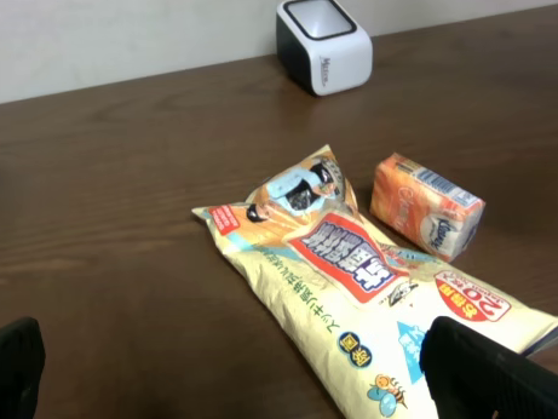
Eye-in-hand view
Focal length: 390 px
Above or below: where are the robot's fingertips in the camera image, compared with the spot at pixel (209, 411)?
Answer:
Above
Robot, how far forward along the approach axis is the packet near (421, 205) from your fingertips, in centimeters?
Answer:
About 17.6 cm
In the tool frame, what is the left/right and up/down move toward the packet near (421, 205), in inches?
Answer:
Right: 5.4 in and down: 2.0 in
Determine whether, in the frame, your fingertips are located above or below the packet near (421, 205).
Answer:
Below
